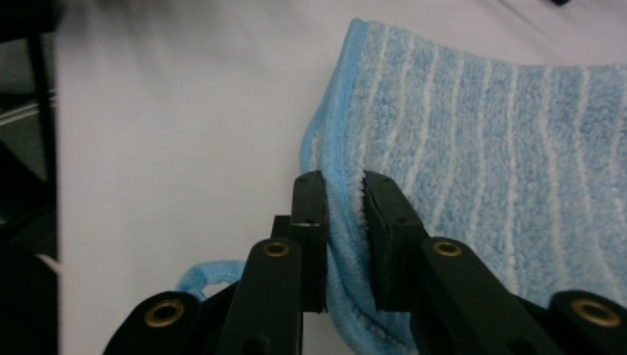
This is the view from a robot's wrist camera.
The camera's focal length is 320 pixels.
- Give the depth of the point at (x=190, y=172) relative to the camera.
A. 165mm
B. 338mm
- A
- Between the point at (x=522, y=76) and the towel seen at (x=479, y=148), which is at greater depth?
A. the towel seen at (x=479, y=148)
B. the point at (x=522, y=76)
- B
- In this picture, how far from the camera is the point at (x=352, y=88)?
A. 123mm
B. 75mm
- A
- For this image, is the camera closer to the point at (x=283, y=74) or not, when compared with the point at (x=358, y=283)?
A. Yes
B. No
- B
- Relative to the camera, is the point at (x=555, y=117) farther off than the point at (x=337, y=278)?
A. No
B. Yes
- B
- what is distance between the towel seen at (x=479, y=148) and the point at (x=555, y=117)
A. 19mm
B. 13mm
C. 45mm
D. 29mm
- C
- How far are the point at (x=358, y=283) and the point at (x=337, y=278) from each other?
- 6mm
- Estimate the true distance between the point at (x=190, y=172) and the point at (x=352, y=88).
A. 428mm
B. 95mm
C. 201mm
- B
